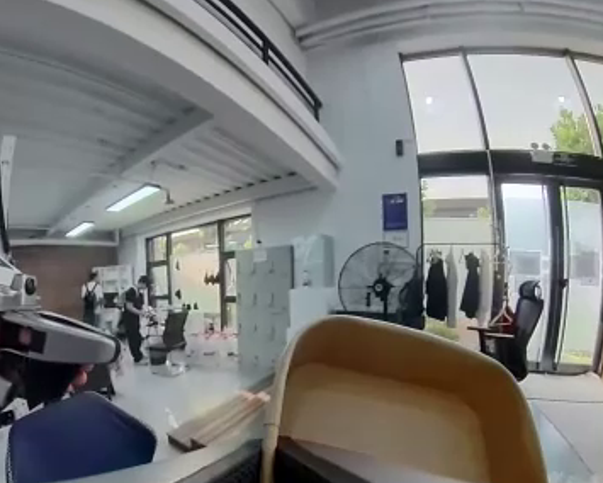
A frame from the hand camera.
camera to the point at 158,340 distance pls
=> I'd estimate 3.36 meters.
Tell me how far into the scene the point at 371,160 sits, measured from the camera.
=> Roughly 3.41 meters from the viewpoint.
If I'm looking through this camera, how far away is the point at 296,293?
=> 3.09 meters or so.
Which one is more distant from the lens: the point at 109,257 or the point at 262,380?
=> Looks like the point at 109,257.
